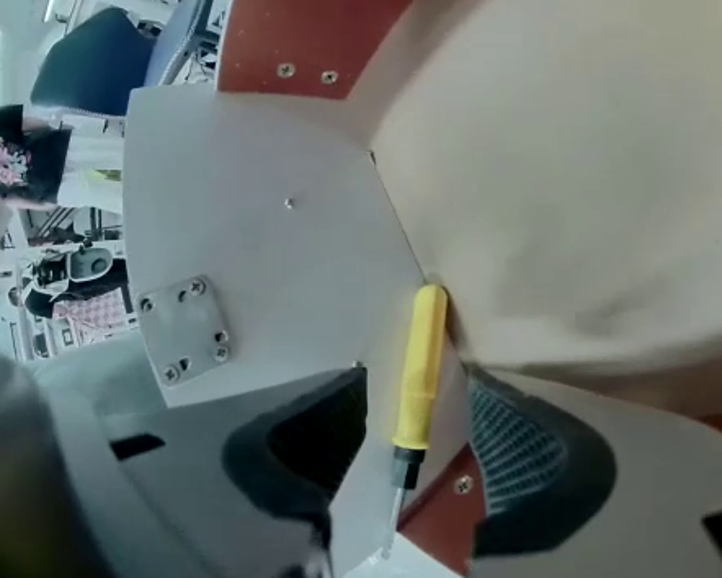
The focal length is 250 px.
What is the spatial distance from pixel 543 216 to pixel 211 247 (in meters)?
0.152

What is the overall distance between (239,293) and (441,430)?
139 millimetres

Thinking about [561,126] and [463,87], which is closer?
[561,126]

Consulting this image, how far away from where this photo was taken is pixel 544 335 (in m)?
0.100

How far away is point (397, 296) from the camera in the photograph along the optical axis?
15.2cm

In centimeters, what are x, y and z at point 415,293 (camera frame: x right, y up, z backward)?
(3.5, -0.3, -15.7)

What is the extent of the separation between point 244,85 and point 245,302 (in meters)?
0.137

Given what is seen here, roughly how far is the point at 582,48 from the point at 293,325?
0.565ft

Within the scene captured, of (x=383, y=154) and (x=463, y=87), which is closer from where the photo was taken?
(x=463, y=87)

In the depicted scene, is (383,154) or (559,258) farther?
(383,154)

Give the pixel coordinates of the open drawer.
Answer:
[664,115]

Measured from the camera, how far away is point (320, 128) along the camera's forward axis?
0.503 ft

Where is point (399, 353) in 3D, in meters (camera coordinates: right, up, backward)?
(0.022, -0.038, -0.144)

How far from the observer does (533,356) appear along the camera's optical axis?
0.360 ft

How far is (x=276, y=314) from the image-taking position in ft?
0.396

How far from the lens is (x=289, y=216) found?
133 millimetres

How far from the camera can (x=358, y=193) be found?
0.509ft

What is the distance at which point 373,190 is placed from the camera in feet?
0.527

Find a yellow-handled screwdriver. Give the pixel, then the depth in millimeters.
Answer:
(420, 366), 135 millimeters
